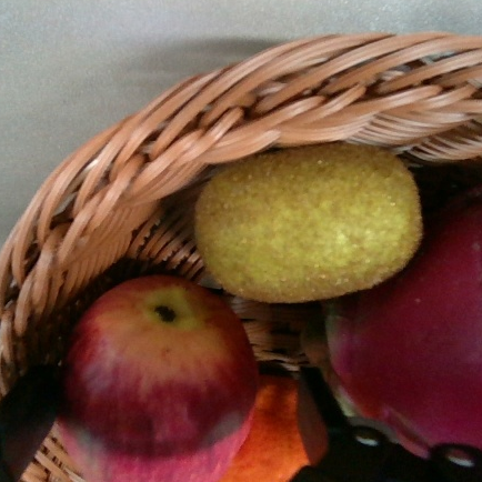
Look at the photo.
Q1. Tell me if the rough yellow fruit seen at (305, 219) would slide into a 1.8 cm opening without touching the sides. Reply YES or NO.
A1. NO

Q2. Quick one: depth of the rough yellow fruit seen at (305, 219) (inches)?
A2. roughly 4.4 in

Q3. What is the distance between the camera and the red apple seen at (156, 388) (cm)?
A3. roughly 11.9 cm

